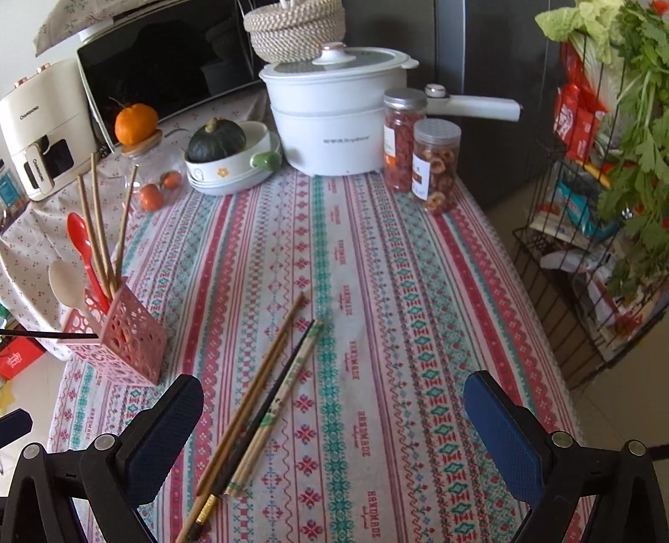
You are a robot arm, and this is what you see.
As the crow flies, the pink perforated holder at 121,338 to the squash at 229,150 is 33.8 cm.
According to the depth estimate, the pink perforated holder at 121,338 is 23.7 cm from the camera.
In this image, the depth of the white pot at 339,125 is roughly 39.8 cm.
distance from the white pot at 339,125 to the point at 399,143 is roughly 8.9 cm
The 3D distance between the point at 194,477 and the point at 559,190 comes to 65.4 cm.
